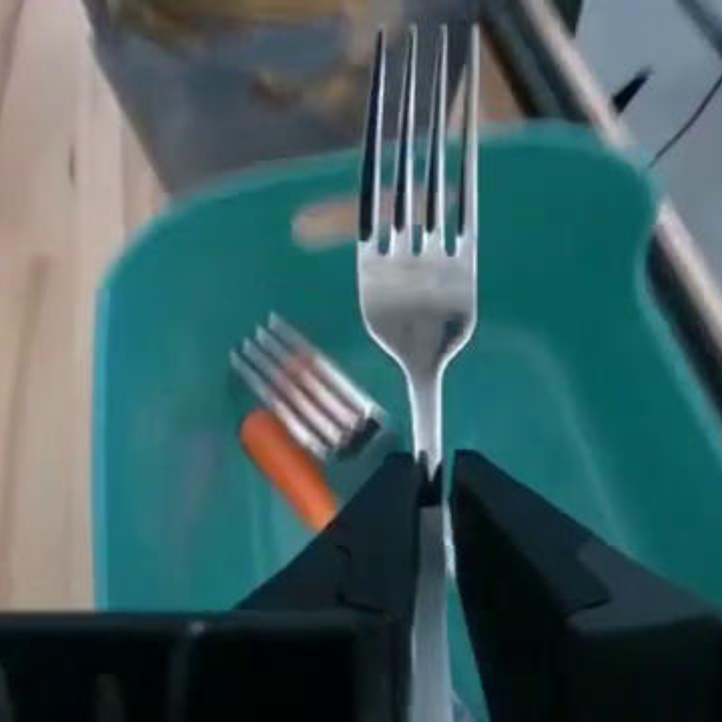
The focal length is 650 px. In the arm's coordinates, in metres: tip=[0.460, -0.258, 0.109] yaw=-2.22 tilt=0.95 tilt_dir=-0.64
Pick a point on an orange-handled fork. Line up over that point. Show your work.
Orange-handled fork: at (293, 434)
Where the gripper would land: (417, 611)
Gap right in the image ≈ -0.039 m
Gap up in the image ≈ 0.055 m
Image right, in the arm's axes = (cos(yaw), sin(yaw)) = (cos(-2.22), sin(-2.22)) = (-0.605, -0.797)
Image up, in the arm's axes = (-sin(yaw), cos(yaw)) = (0.797, -0.605)
Move = gap right × image right + gap up × image up = -0.039 × (-0.605, -0.797) + 0.055 × (0.797, -0.605) = (0.067, -0.002) m
Target = tip + move = (0.460, -0.258) + (0.067, -0.002) = (0.527, -0.260) m
Length of the move = √(0.067² + (-0.002)²) = 0.067 m
Already lined up (within 0.02 m)? 0.067 ≥ 0.02, so no
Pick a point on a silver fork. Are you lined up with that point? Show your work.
Silver fork: at (420, 299)
Where the gripper would land: (417, 611)
Gap right in the image ≈ -0.003 m
Gap up in the image ≈ 0.029 m
Image right, in the arm's axes = (cos(yaw), sin(yaw)) = (cos(-2.22), sin(-2.22)) = (-0.605, -0.797)
Image up, in the arm's axes = (-sin(yaw), cos(yaw)) = (0.797, -0.605)
Move = gap right × image right + gap up × image up = -0.003 × (-0.605, -0.797) + 0.029 × (0.797, -0.605) = (0.025, -0.015) m
Target = tip + move = (0.460, -0.258) + (0.025, -0.015) = (0.485, -0.273) m
Length of the move = √(0.025² + (-0.015)²) = 0.029 m
Lined up (within 0.02 m)? 0.029 ≥ 0.02, so no
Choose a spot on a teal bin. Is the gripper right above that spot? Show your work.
Teal bin: at (584, 402)
Where the gripper would land: (417, 611)
Gap right in the image ≈ 0.057 m
Gap up in the image ≈ 0.064 m
Image right, in the arm's axes = (cos(yaw), sin(yaw)) = (cos(-2.22), sin(-2.22)) = (-0.605, -0.797)
Image up, in the arm's axes = (-sin(yaw), cos(yaw)) = (0.797, -0.605)
Move = gap right × image right + gap up × image up = 0.057 × (-0.605, -0.797) + 0.064 × (0.797, -0.605) = (0.017, -0.084) m
Target = tip + move = (0.460, -0.258) + (0.017, -0.084) = (0.477, -0.342) m
Length of the move = √(0.017² + (-0.084)²) = 0.086 m
Lined up (within 0.02 m)? 0.086 ≥ 0.02, so no
